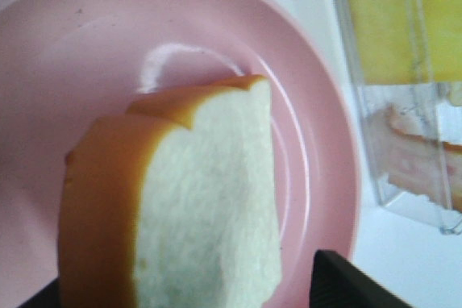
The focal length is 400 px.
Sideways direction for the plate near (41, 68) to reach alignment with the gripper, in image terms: right.
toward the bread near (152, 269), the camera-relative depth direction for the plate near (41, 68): closer
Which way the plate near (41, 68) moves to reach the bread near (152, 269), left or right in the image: right.
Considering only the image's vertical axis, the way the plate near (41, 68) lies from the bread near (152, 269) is up.
